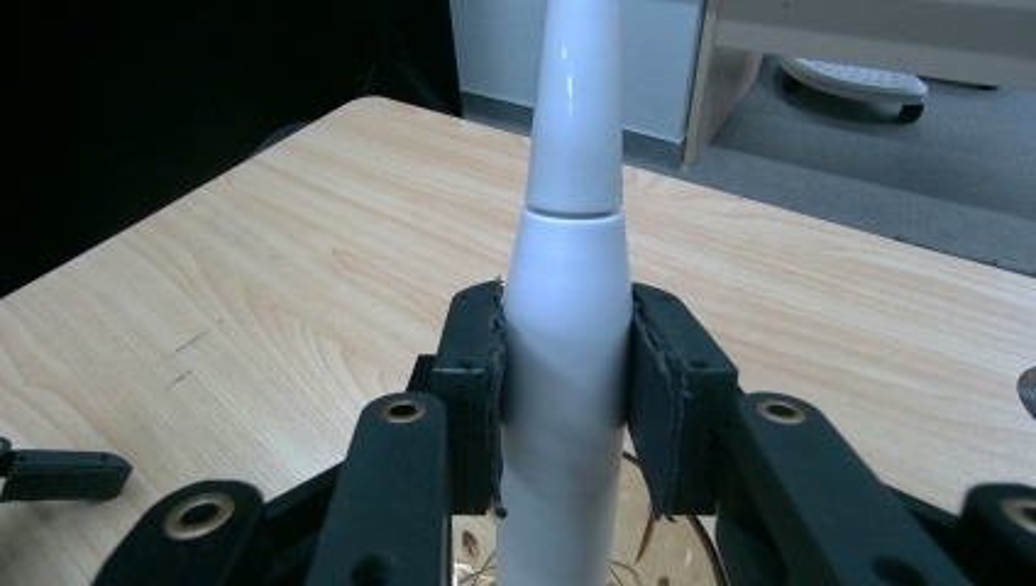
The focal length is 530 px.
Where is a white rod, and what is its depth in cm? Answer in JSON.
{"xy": [565, 294], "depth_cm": 8.5}
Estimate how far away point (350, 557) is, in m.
0.048
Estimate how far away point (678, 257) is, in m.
0.323
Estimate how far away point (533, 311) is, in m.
0.087
